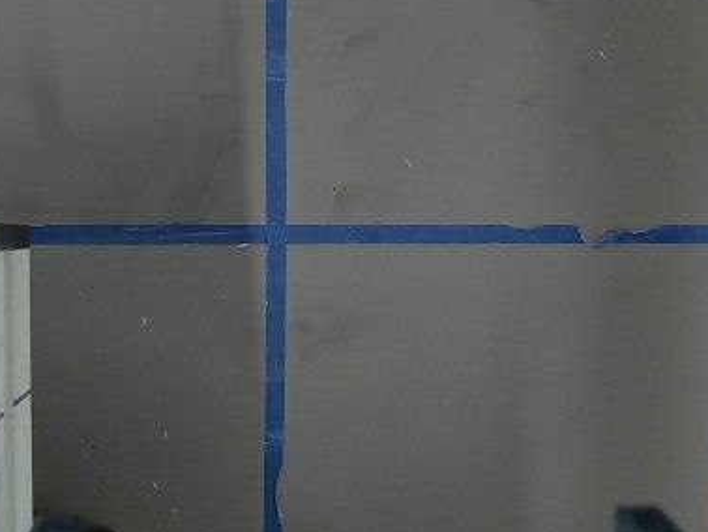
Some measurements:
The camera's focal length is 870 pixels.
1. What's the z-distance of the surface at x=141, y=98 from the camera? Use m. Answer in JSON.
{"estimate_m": 0.412}
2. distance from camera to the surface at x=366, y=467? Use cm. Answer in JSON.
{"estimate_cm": 45.6}
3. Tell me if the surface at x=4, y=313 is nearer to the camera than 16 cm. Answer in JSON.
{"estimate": false}
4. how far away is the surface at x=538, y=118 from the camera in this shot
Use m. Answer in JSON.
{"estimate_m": 0.437}
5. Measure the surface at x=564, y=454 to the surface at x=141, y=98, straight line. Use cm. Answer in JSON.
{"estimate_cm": 28.2}
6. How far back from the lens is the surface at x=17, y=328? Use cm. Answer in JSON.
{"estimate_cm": 30.7}
